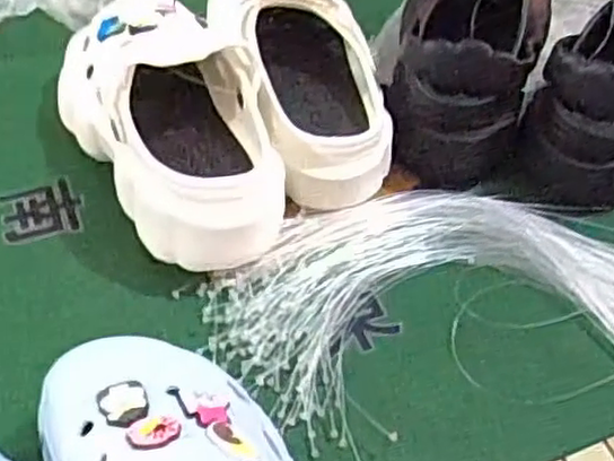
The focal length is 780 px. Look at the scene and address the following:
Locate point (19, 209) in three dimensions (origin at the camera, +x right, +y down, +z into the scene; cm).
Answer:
(-21.0, -1.5, 58.2)

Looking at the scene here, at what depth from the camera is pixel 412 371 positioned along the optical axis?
0.499 metres

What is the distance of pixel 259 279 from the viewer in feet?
1.746

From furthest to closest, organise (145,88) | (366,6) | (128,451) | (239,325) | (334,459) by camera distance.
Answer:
(366,6), (145,88), (239,325), (334,459), (128,451)

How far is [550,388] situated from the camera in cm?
49.1

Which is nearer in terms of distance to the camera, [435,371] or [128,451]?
[128,451]

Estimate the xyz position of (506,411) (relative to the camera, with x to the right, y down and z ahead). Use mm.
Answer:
(124, 113, 480)

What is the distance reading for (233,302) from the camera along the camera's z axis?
1.717 feet

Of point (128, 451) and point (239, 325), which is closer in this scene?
point (128, 451)

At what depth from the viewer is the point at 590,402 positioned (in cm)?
48.4

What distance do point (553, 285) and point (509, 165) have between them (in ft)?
0.336

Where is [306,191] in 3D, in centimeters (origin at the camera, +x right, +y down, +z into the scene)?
(0.0, -2.8, 55.4)

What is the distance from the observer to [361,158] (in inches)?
21.79

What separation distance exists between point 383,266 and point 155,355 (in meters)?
0.180

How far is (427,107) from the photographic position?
0.584 metres

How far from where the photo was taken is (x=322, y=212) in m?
0.564

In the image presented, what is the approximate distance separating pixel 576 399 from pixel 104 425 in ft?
0.950

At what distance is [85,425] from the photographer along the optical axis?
0.384 meters

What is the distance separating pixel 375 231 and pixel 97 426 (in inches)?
9.77

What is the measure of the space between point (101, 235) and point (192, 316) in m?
0.103

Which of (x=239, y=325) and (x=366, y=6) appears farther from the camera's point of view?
(x=366, y=6)

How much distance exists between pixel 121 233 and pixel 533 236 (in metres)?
0.298

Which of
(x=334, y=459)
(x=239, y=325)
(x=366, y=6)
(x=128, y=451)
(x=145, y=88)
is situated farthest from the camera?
(x=366, y=6)
